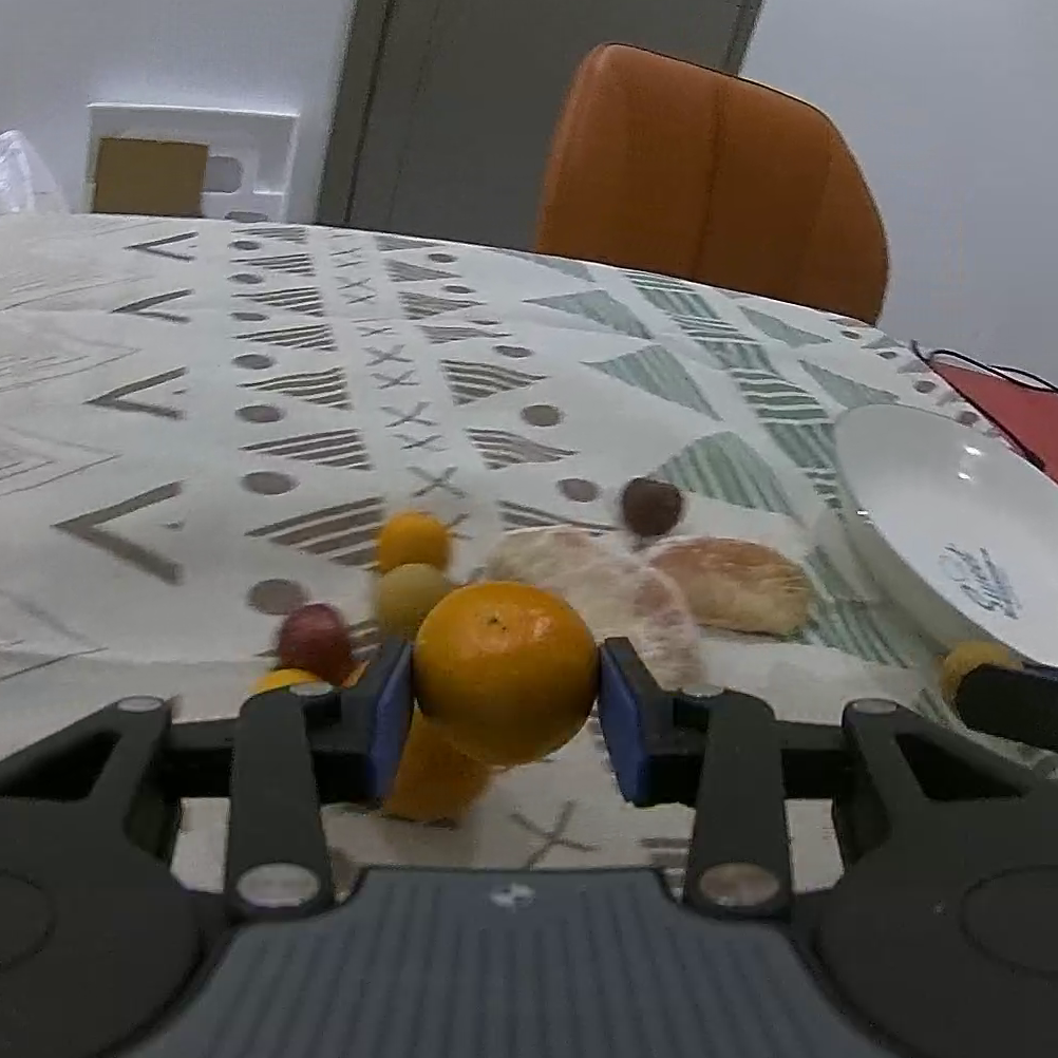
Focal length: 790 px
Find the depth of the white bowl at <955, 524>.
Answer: About 0.380 m.
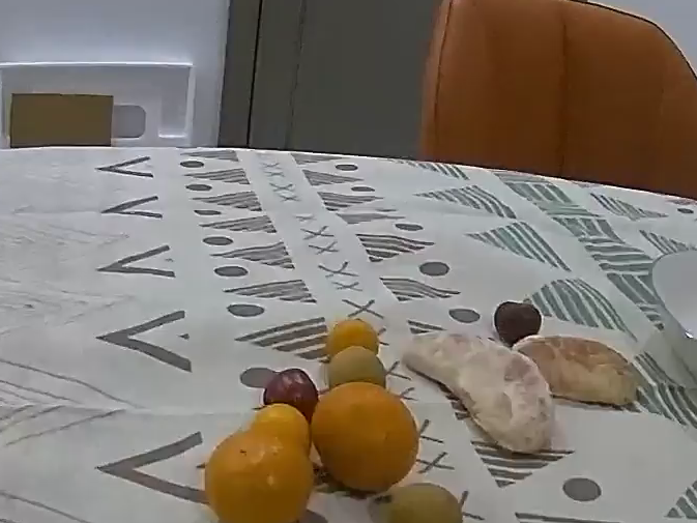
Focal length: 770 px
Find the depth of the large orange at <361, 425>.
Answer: About 0.286 m.
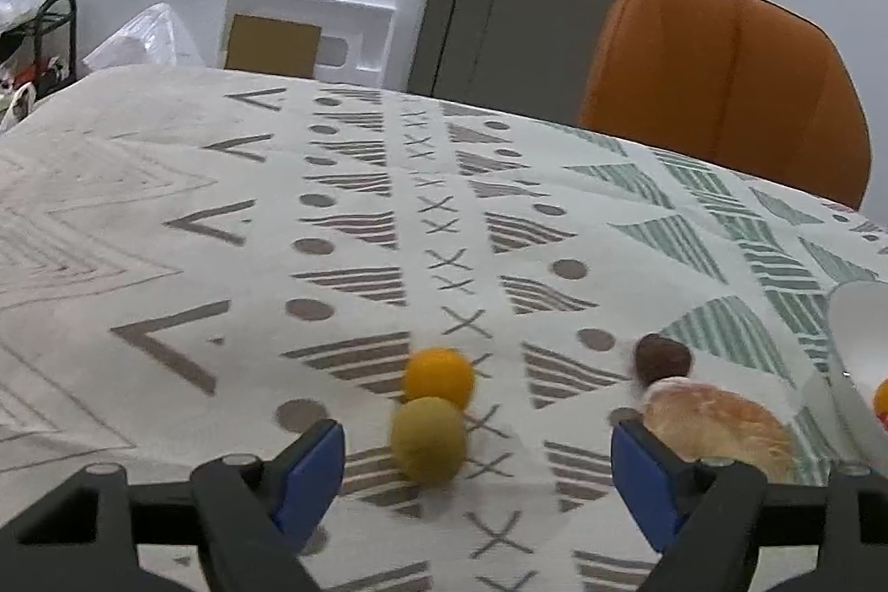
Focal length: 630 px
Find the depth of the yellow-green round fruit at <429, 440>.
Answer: About 0.190 m.
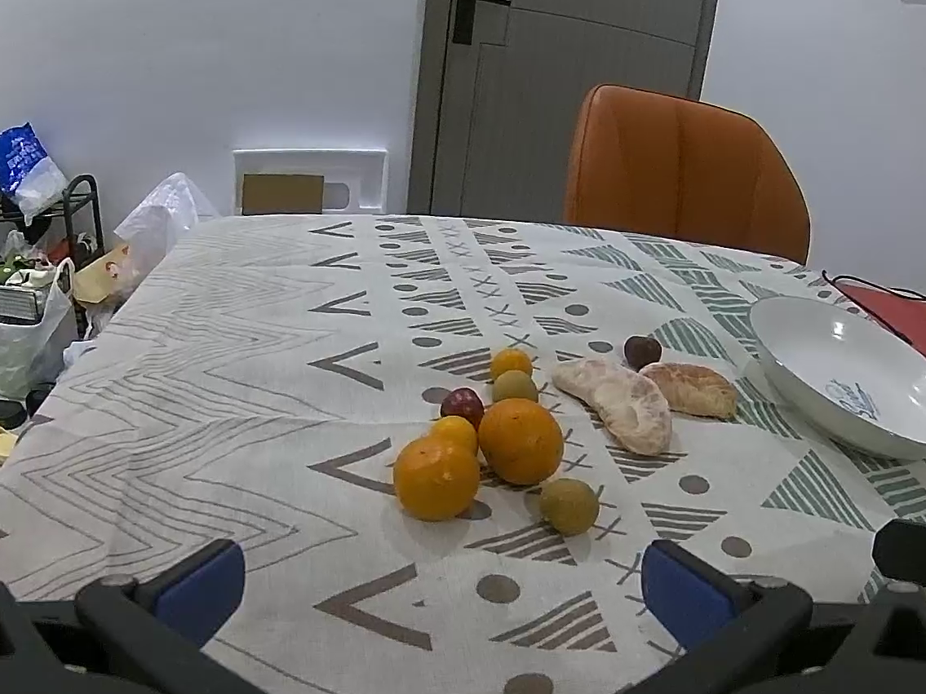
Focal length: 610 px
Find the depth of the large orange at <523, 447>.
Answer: About 0.282 m.
